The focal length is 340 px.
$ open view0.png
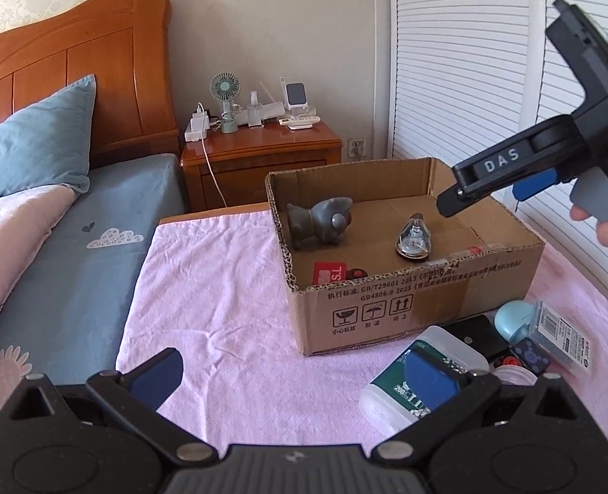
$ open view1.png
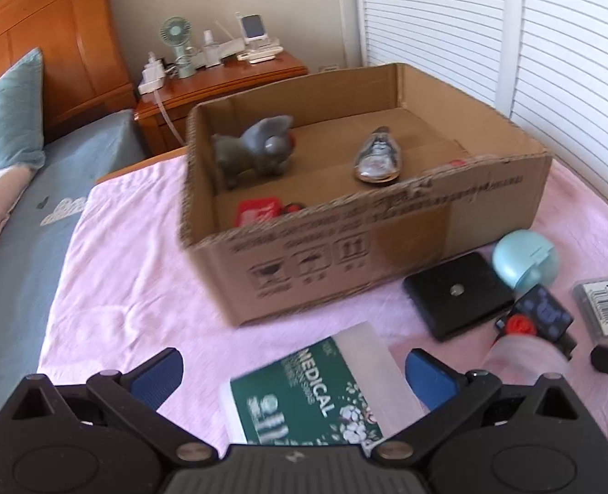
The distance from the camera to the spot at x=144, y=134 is 32.2 inches.
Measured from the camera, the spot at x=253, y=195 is 11.3 inches away.
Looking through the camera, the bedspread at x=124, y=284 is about 10.2 inches away.
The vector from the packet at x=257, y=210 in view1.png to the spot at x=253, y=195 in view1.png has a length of 2.4 inches.
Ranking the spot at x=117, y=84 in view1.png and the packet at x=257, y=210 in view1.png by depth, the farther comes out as the spot at x=117, y=84 in view1.png.
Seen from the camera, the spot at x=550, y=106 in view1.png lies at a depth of 17.9 inches.
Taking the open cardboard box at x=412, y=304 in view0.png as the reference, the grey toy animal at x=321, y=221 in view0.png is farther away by 4.0 inches.
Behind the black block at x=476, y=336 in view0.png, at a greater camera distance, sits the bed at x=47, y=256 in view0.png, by 11.7 inches.
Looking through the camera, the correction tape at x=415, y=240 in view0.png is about 14.5 inches away.
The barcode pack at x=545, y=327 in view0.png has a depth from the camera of 9.9 inches.
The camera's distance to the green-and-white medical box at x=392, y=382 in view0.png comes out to 8.4 inches.
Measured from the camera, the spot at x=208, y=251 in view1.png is 6.5 inches away.
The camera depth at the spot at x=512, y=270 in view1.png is 7.9 inches.
